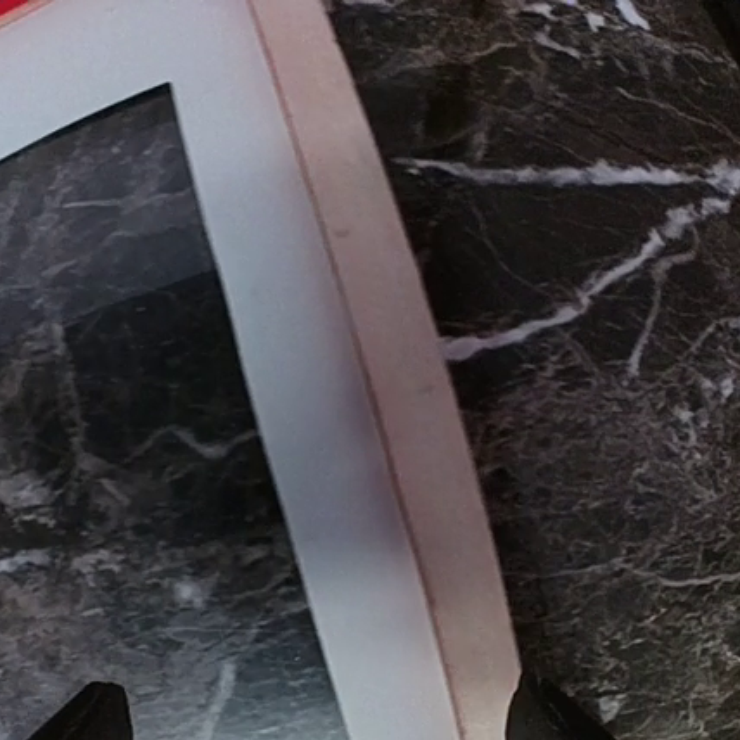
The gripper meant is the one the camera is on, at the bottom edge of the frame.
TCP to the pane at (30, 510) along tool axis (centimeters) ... 5.5
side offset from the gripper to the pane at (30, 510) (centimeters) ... left by 7.6
